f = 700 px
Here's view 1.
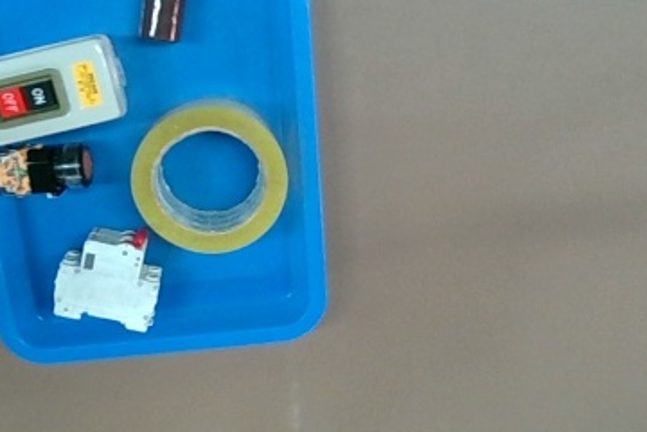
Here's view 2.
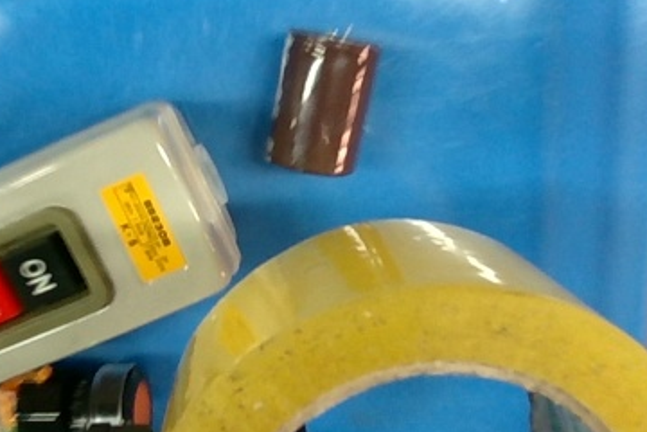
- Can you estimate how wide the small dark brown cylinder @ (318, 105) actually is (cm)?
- 2.8 centimeters
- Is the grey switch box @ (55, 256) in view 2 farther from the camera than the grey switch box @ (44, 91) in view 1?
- Nope
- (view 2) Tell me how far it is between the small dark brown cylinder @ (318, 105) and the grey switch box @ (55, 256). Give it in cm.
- 9.1 centimeters
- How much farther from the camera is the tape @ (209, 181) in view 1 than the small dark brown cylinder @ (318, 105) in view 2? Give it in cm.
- 34.0 centimeters
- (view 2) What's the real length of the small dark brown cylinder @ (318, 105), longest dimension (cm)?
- 4.4 centimeters
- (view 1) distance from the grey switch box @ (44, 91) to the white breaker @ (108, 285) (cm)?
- 15.5 centimeters
